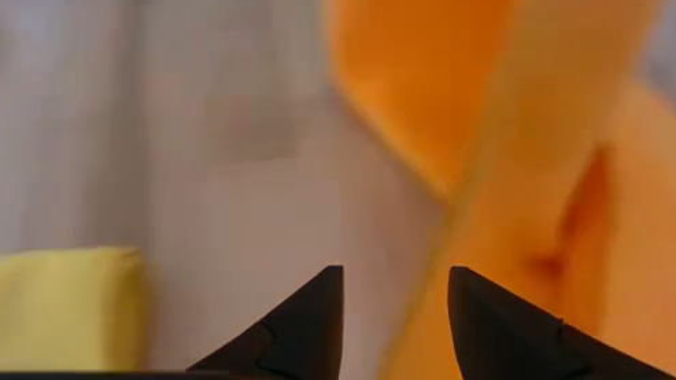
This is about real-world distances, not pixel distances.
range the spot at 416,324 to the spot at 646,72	9.1 inches
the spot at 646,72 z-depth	10.6 inches
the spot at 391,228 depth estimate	7.7 inches
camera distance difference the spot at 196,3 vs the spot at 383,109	2.8 inches
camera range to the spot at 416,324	6.6 inches
